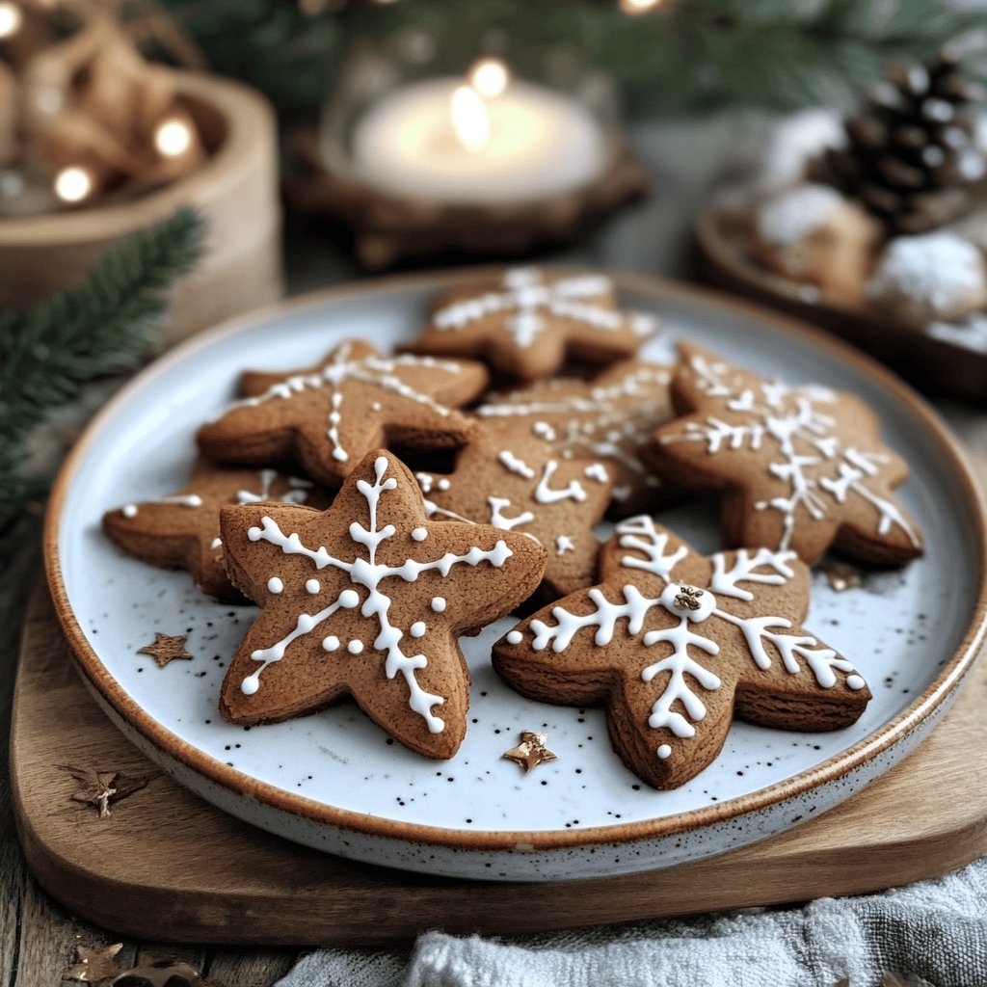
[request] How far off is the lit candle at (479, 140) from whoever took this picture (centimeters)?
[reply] about 57.4 cm
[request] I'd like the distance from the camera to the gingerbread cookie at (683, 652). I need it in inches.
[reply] about 14.5 in
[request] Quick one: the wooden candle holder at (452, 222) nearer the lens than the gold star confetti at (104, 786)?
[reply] no
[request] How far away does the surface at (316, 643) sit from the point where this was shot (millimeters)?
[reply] about 365 mm
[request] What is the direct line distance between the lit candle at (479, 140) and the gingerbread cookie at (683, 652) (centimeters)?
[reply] about 26.1 cm
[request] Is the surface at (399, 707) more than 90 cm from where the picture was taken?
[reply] no
